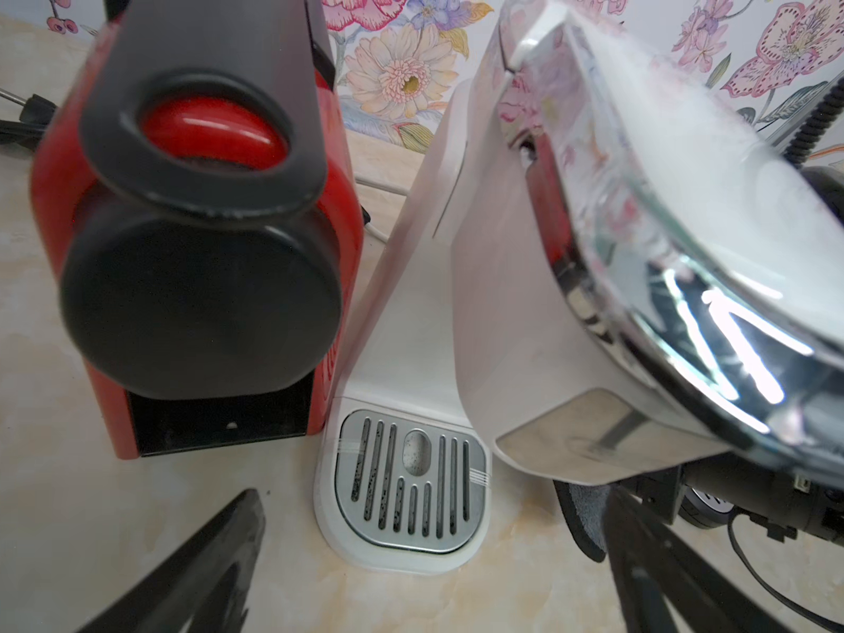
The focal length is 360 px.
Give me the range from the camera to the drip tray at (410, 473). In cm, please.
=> Somewhere near 22.5 centimeters.
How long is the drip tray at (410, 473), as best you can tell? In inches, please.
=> Maybe 3.9 inches.
